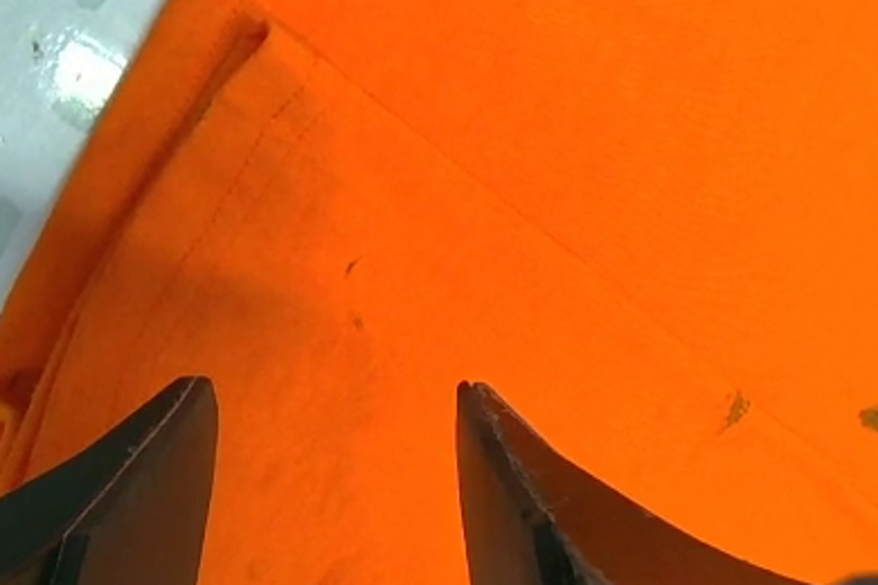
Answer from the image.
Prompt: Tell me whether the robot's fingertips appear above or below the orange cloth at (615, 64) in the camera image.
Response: below

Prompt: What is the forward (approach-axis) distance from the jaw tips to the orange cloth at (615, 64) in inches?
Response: 4.1

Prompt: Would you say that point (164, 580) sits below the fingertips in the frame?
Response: yes

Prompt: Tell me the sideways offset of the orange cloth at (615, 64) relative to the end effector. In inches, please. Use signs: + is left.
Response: -2.7

